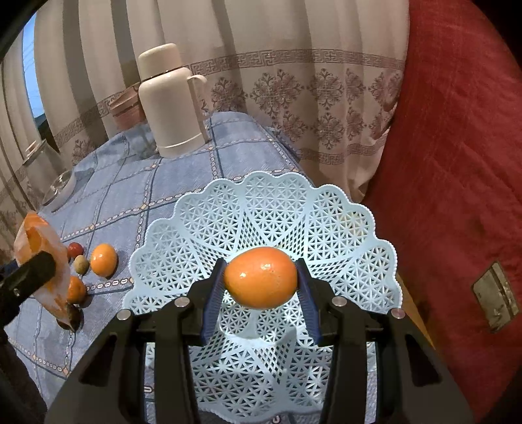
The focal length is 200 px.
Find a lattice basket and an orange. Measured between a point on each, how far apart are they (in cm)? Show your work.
Lattice basket: pixel (260, 367), depth ~ 12.0 cm
Orange: pixel (260, 279), depth ~ 9.6 cm
Gap in the image plane ~ 8.5 cm
Depth gap = 12.0 - 9.6 = 2.4 cm
Total distance = sqrt(gap in the image plane**2 + depth gap**2) = sqrt(8.5**2 + 2.4**2) = 8.8 cm
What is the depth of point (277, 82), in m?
0.482
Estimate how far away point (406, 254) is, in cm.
75.6
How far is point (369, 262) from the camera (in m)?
0.145
